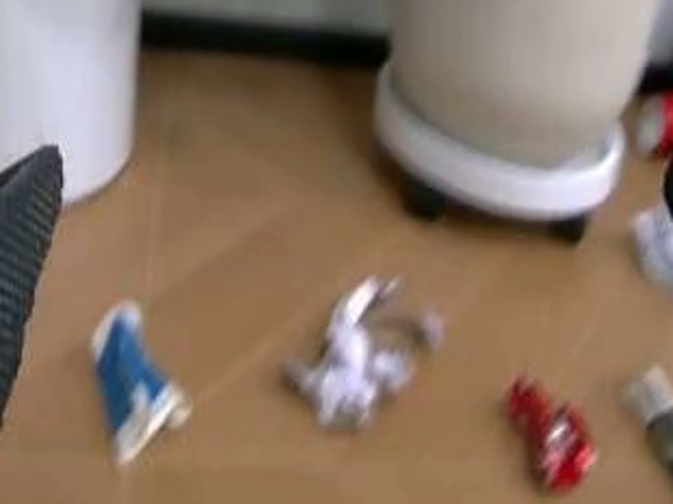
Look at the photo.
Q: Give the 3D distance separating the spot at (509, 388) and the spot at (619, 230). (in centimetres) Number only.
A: 41.3
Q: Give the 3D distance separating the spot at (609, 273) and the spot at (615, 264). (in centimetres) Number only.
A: 2.9
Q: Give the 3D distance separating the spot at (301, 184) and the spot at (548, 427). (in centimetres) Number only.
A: 48.3
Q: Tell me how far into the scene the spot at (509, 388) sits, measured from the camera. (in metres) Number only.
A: 0.872
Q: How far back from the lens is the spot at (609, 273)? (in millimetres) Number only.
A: 1075
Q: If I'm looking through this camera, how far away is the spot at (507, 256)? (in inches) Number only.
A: 41.7
